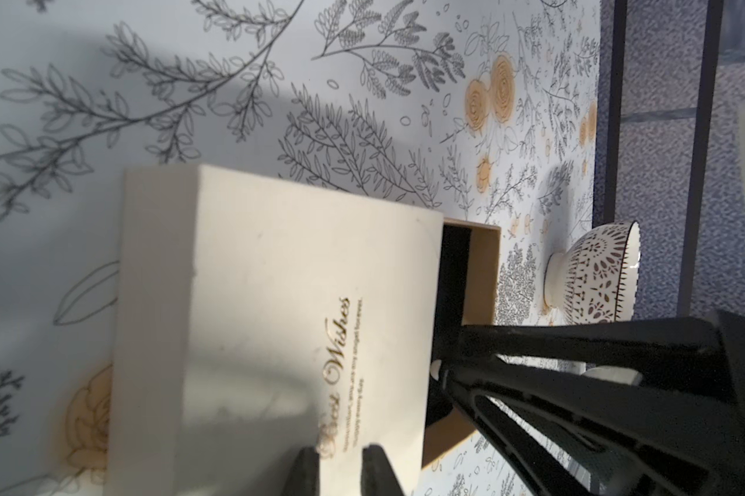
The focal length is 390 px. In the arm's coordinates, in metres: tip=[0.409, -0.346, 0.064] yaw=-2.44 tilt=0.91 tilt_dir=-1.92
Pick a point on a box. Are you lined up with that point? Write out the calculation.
Box: pixel (280, 280)
Going straight down, the gripper lands at: (322, 456)
Gap right in the image ≈ -0.015 m
Gap up in the image ≈ 0.043 m
Image right, in the arm's axes = (cos(yaw), sin(yaw)) = (cos(-2.44), sin(-2.44)) = (-0.764, -0.645)
Image up, in the arm's axes = (-sin(yaw), cos(yaw)) = (0.645, -0.764)
Move = gap right * image right + gap up * image up = -0.015 * (-0.764, -0.645) + 0.043 * (0.645, -0.764) = (0.039, -0.023) m
Target = tip + move = (0.409, -0.346) + (0.039, -0.023) = (0.448, -0.369) m
Distance to move = sqrt(0.039^2 + (-0.023)^2) = 0.045 m
Lined up (within 0.02 m)? 0.045 >= 0.02, so no
